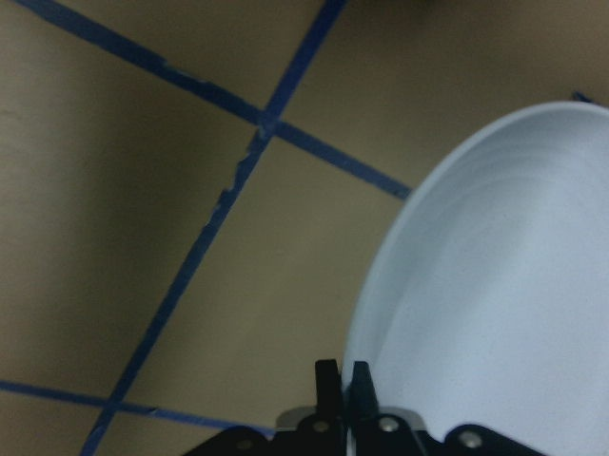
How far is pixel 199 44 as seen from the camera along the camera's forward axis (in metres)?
0.216

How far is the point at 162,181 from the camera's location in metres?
0.235

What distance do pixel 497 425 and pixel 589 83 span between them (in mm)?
223

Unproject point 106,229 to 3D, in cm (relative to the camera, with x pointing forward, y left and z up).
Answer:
(23.6, 10.9, -0.1)

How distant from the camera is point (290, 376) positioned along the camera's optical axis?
30.4cm

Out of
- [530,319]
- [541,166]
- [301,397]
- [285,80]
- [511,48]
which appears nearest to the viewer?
[541,166]

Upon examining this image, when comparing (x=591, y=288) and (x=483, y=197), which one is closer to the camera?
(x=483, y=197)

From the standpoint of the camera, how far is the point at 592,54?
10.94 inches

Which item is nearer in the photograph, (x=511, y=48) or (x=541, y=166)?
(x=541, y=166)

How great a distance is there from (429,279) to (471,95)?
5.19 inches

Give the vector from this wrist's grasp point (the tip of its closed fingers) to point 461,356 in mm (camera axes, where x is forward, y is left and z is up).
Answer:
(45, -60, -2)

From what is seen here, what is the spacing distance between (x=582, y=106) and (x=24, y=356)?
0.999 feet

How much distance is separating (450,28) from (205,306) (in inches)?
8.50

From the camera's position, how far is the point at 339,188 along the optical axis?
0.264 metres

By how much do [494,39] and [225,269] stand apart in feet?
0.683

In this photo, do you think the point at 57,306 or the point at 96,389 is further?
the point at 96,389

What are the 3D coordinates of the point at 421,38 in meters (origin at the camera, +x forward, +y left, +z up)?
(0.244, -0.062, 0.105)

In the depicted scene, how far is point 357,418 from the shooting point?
0.405ft

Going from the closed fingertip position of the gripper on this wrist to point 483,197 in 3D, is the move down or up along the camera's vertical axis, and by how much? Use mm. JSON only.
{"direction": "up", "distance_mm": 72}

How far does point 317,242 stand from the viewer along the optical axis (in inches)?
10.75

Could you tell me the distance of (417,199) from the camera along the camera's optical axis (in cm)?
17.2

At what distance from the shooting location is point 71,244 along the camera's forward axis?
0.234 m

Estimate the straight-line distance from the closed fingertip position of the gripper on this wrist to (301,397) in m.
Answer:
0.166

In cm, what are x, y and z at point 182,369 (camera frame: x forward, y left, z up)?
(28.0, 8.0, -9.0)

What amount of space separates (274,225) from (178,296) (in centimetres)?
7.1

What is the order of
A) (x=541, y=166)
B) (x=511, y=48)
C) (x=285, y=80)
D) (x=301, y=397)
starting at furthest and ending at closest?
(x=301, y=397) → (x=511, y=48) → (x=285, y=80) → (x=541, y=166)

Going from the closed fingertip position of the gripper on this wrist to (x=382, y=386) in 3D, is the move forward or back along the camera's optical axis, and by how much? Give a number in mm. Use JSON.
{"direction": "forward", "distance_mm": 29}
